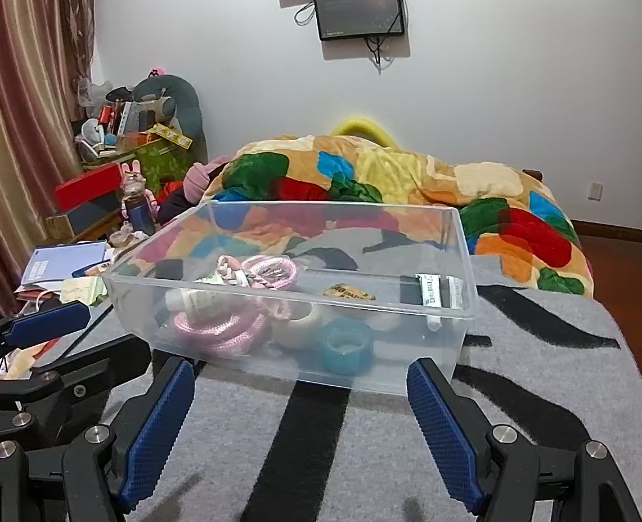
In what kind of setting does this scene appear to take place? The scene appears to take place in a bedroom or similar room of a home.
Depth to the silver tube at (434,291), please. ~11.2 inches.
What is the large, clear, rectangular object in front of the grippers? It is a transparent plastic container.
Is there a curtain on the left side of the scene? Yes, there is.
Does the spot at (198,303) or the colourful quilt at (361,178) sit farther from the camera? The colourful quilt.
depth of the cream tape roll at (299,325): ~7.8 inches.
